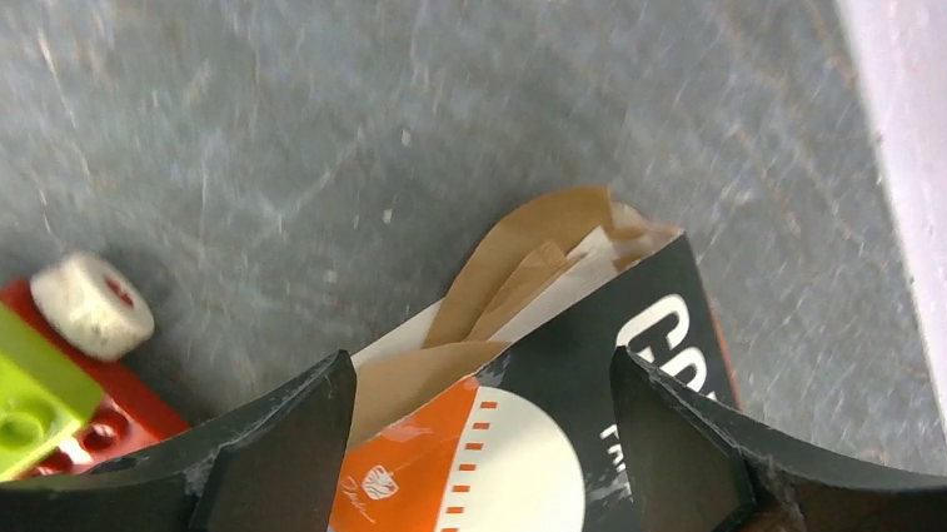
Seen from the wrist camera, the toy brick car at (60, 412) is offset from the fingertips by 90 mm left.
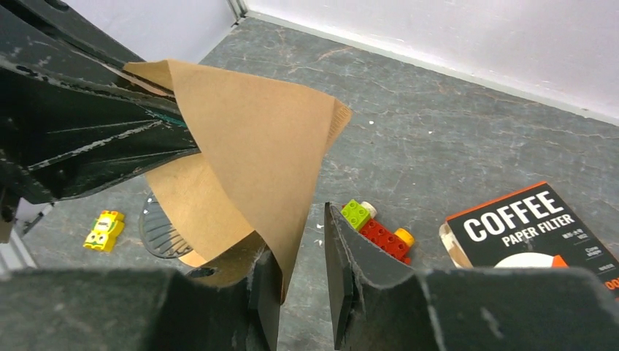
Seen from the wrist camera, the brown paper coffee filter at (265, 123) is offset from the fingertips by 14 mm left.
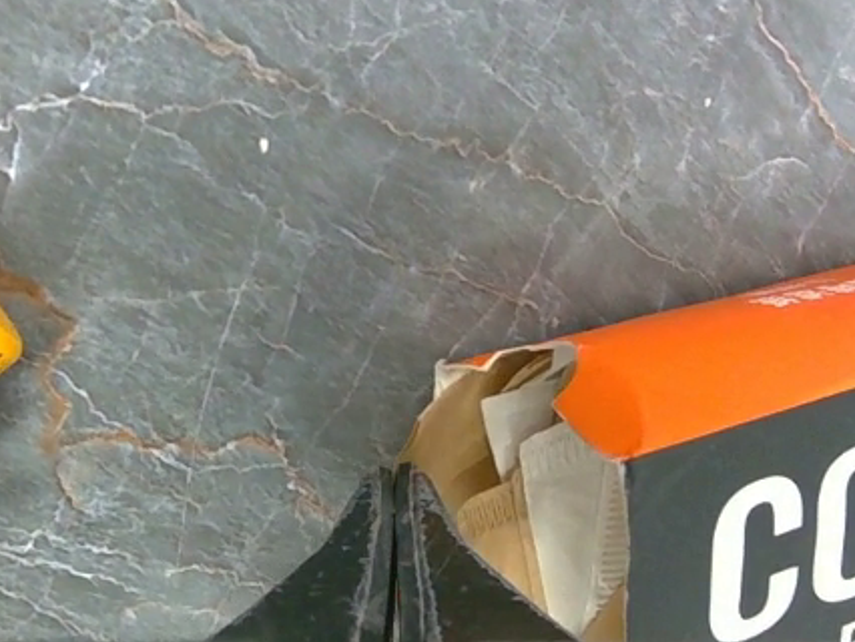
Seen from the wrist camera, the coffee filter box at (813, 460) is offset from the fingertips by 70 mm right.
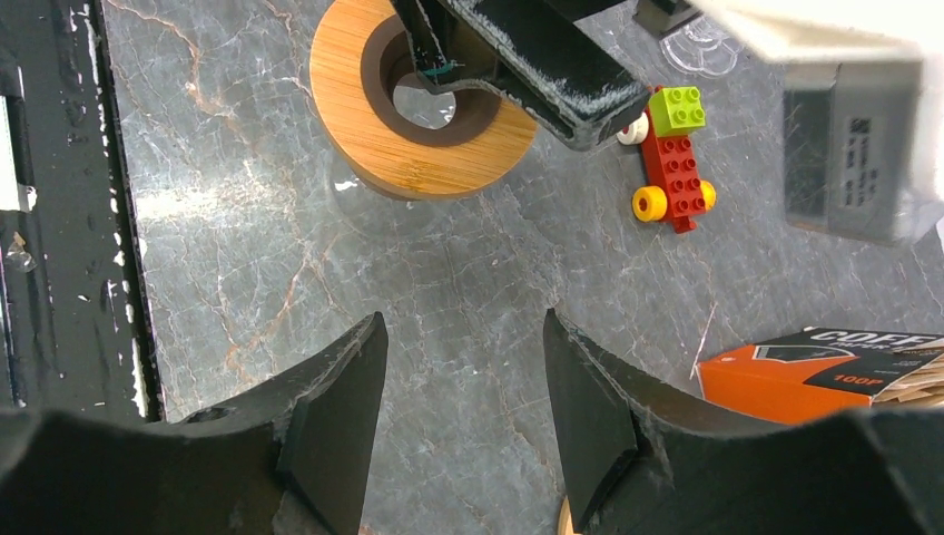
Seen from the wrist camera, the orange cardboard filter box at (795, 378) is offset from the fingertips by 211 mm right.
